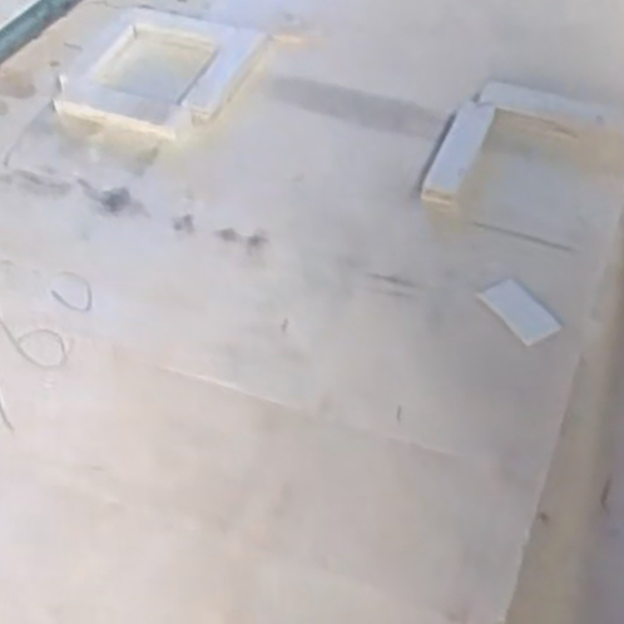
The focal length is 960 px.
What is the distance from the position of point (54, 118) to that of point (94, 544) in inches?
15.27

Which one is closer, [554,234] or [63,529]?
[63,529]

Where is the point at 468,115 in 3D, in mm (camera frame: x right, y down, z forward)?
(124, -156, 759)

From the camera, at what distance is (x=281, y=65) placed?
82.7cm

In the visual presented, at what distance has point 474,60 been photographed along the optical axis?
85.0 cm

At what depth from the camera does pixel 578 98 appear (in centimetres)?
79.0

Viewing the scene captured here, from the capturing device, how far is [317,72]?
82.5 centimetres

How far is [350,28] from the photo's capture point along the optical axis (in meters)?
0.871

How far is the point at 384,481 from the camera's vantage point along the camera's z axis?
1.850ft

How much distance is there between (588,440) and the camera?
608 millimetres

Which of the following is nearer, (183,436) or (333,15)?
(183,436)

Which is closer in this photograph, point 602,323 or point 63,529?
point 63,529

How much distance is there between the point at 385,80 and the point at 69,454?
426mm

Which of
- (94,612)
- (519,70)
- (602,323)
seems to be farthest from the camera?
(519,70)

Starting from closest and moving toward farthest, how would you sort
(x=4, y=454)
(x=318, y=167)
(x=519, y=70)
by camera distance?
(x=4, y=454), (x=318, y=167), (x=519, y=70)

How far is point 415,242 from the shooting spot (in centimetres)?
68.8

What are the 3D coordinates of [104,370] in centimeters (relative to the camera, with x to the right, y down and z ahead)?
(-13.2, 3.7, 61.7)

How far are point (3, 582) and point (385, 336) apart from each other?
0.277 meters

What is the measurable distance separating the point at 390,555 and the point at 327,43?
49.4cm

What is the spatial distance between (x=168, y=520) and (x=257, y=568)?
59 mm

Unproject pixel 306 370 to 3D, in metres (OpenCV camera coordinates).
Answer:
(-0.004, 0.038, 0.623)

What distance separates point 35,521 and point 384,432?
208mm

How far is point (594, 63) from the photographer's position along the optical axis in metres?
0.837
